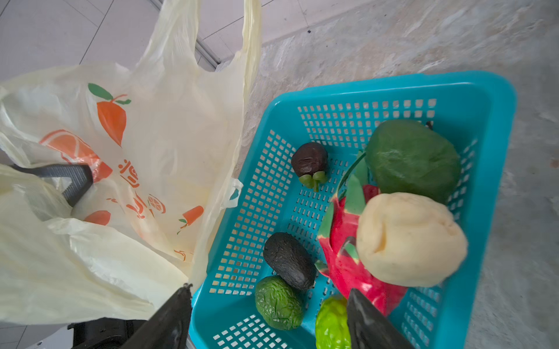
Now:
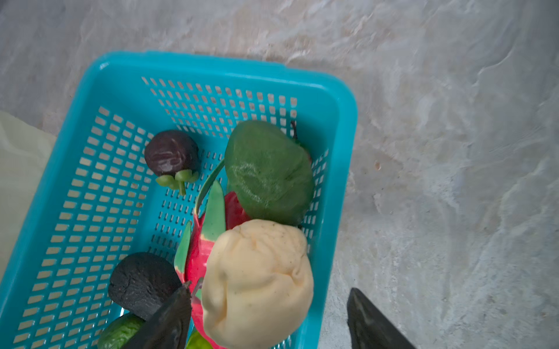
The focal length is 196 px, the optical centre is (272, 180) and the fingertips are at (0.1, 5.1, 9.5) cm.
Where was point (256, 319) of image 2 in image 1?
[415, 244]
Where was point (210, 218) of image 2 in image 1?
[351, 198]
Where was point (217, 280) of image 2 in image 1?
[376, 221]
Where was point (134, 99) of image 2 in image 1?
[288, 123]
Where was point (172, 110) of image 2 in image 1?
[312, 129]
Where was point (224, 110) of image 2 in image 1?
[358, 122]
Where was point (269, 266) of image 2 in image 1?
[423, 213]
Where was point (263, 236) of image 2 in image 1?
[412, 197]
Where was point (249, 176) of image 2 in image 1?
[393, 159]
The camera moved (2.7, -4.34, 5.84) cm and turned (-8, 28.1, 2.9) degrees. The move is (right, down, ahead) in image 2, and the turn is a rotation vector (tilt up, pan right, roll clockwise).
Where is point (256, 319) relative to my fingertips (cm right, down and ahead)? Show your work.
Match in image 1: (415, 244)
Lens distortion: small
Without the rotation = (415, 244) rotated by (8, -28.1, -2.9) degrees = (299, 202)
Parallax in y = 202 - 319 = -117 px
Pixels from centre = 202 - 180 = 22 px
Depth = (focal length · move down - pixels from centre · move ahead) / parallax = (196 · (-4.34) - 22 · 5.84) / (-117) = (-850.64 - 128.48) / (-117) = -979.12 / (-117) = 8.4 cm
Right of the camera ≈ -0.7 cm
Down from the camera ≈ 5.5 cm
Offset = (right, down, depth) - fingertips = (-0.7, 5.5, 8.4) - (0.1, 5.1, 9.5) = (-0.8, 0.4, -1.1) cm
Between the fingers? yes
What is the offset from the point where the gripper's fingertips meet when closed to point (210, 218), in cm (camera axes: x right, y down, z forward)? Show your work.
Match in image 1: (351, 198)
Lens distortion: small
Without the rotation = (351, 198) rotated by (8, -28.1, -2.9) degrees = (251, 168)
Parallax in y = 168 - 218 = -50 px
Pixels from centre = 168 - 180 = -12 px
Depth = (focal length · move down - pixels from centre · move ahead) / parallax = (196 · (-4.34) - (-12) · 5.84) / (-50) = (-850.64 - (-70.08)) / (-50) = -780.56 / (-50) = 15.6 cm
Right of the camera ≈ -4.9 cm
Down from the camera ≈ 2.8 cm
Offset = (right, down, depth) - fingertips = (-4.9, 2.8, 15.6) - (0.1, 5.1, 9.5) = (-5.0, -2.3, 6.1) cm
Between the fingers? no
